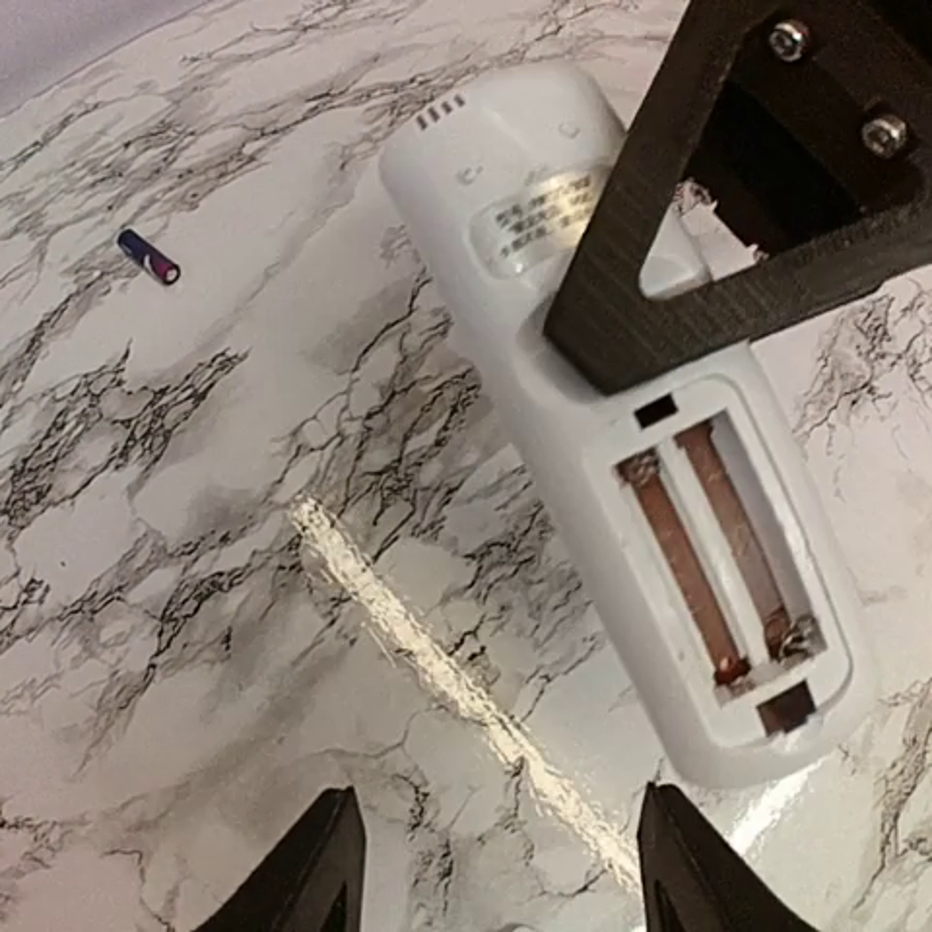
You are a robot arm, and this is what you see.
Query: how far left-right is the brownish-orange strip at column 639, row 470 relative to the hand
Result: Right 0.9 inches.
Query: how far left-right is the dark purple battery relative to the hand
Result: Left 6.7 inches.
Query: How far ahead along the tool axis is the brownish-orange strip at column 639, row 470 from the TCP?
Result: 1.2 inches.
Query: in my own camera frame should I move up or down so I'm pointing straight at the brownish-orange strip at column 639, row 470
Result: Up.
